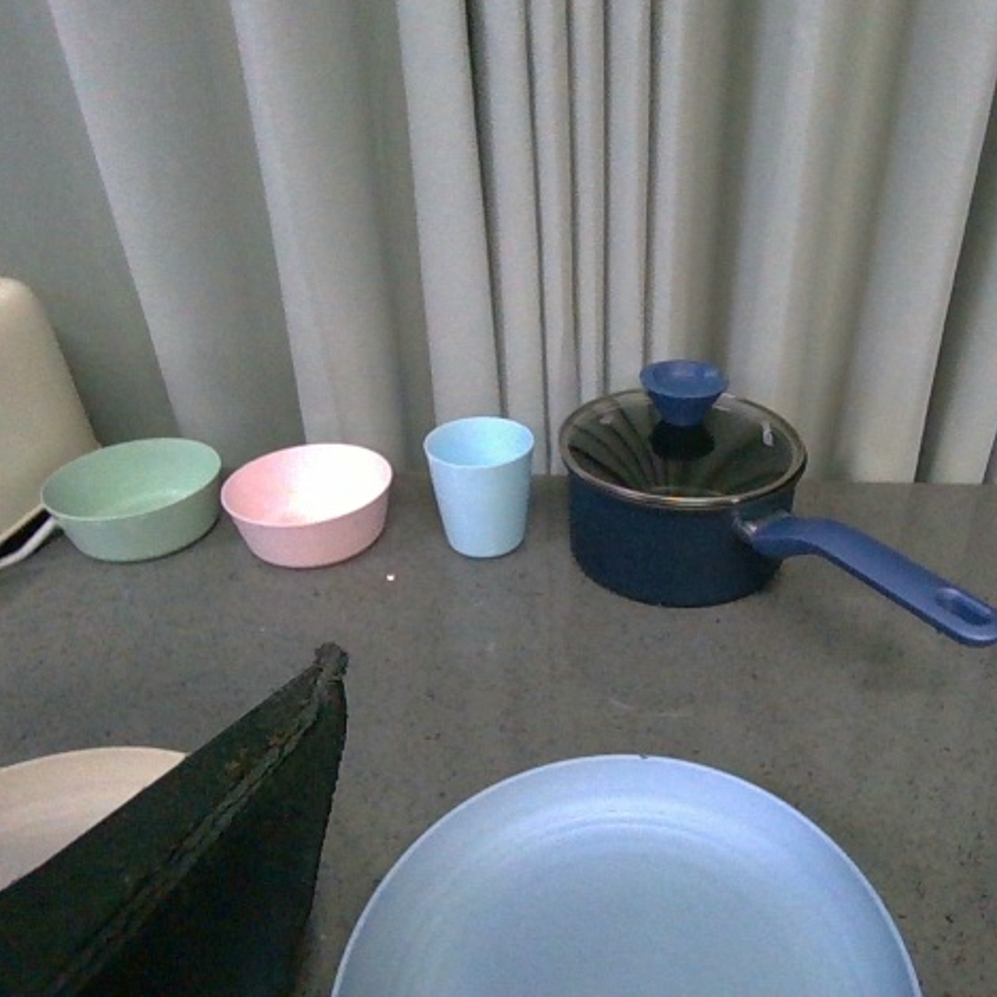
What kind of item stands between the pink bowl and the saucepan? Cup
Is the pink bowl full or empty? The pink bowl is empty.
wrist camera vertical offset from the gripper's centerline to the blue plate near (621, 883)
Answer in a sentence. You need 27.6 centimetres down.
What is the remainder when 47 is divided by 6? 5
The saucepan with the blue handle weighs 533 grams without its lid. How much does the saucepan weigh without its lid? 533 grams
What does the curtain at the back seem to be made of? Fabric
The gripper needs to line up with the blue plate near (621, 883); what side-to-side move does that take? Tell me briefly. Just about 0.8 centimetres left.
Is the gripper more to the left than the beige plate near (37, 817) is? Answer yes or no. no
